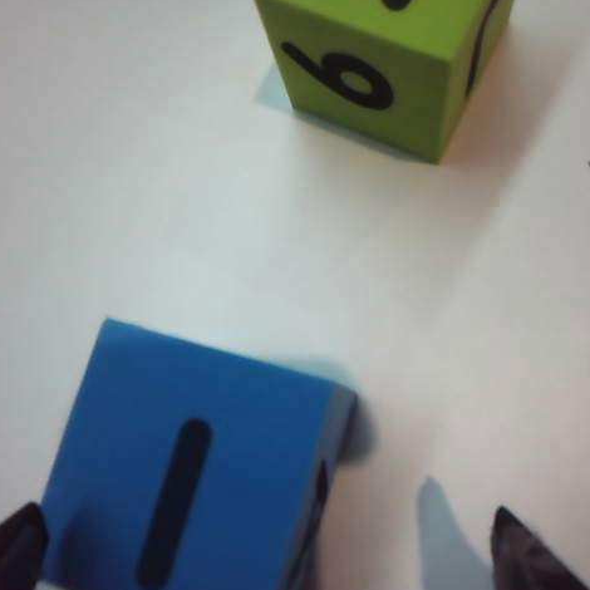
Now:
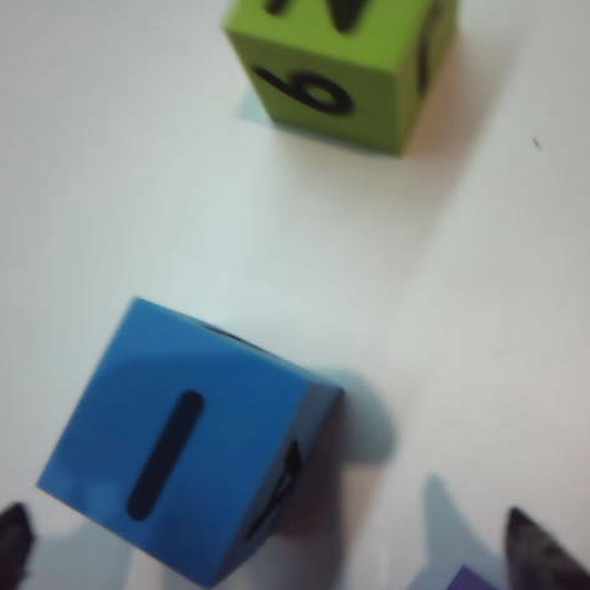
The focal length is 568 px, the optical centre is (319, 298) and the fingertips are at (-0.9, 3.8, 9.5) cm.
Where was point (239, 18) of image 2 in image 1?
out of view
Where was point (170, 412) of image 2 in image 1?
[172, 449]
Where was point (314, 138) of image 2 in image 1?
[342, 134]
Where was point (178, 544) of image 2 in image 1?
out of view
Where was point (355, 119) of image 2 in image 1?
[392, 116]
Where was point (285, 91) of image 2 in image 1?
[316, 74]
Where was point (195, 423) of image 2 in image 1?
[204, 459]
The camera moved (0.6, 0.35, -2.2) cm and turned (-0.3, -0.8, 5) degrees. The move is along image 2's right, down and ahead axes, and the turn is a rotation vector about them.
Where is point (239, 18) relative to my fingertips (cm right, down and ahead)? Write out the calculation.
Same point in image 1: out of view, so can't triangulate
Depth ~ 14.9 cm
Right of the camera = (x - centre x) * depth / focal length = (239 - 319) * 14.9 / 568 = -2.1 cm
Down from the camera = (y - centre y) * depth / focal length = (18 - 298) * 14.9 / 568 = -7.3 cm
From the fingertips = (right, down, depth) - fingertips = (-2.1, -7.3, 14.9) - (-0.9, 3.8, 9.5) = (-1.2, -11.1, 5.4) cm
Between the fingers? no
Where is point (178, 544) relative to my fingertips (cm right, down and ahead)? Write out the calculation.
Same point in image 1: out of view, so can't triangulate
Depth ~ 12.6 cm
Right of the camera = (x - centre x) * depth / focal length = (178 - 319) * 12.6 / 568 = -3.1 cm
Down from the camera = (y - centre y) * depth / focal length = (544 - 298) * 12.6 / 568 = 5.5 cm
From the fingertips = (right, down, depth) - fingertips = (-3.1, 5.5, 12.6) - (-0.9, 3.8, 9.5) = (-2.2, 1.7, 3.1) cm
Between the fingers? no
